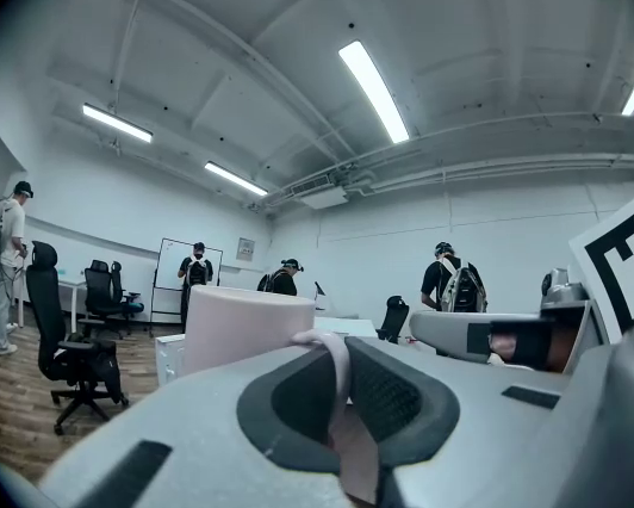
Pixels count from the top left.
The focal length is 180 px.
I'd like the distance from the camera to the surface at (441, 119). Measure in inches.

77.5

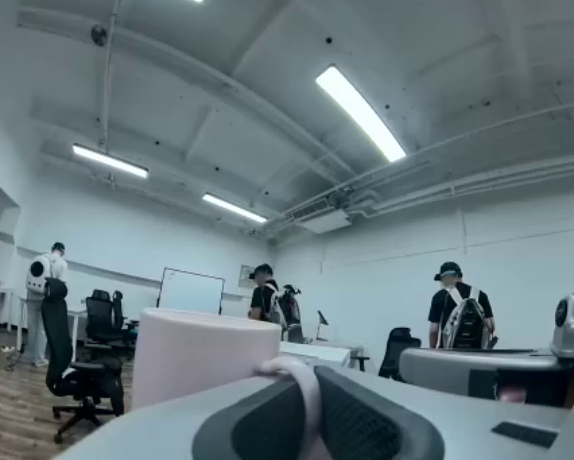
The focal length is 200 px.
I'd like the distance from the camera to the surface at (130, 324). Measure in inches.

119.3

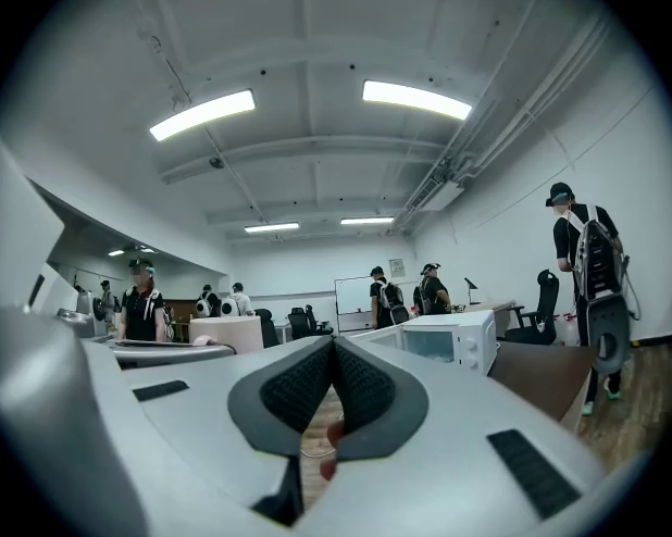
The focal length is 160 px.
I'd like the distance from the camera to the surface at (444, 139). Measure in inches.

81.2

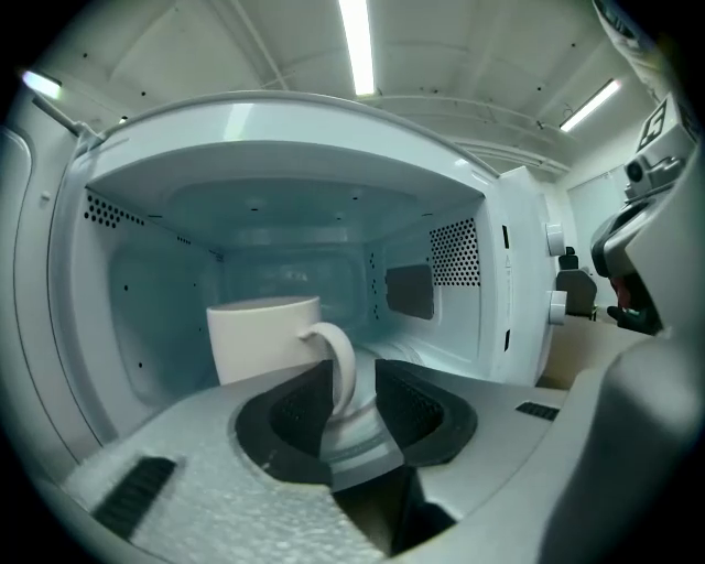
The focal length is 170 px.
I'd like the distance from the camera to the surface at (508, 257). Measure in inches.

5.1

